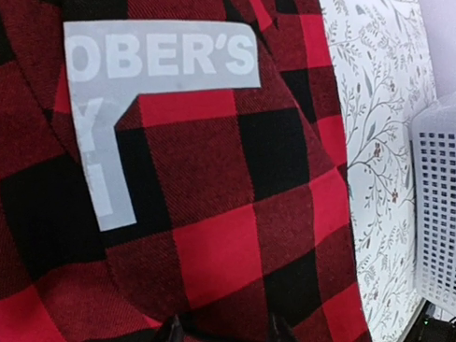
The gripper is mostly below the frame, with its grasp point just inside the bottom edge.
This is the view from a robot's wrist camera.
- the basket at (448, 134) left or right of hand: right
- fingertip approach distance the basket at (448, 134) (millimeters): 228
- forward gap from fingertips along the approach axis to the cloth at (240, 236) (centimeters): 4.3
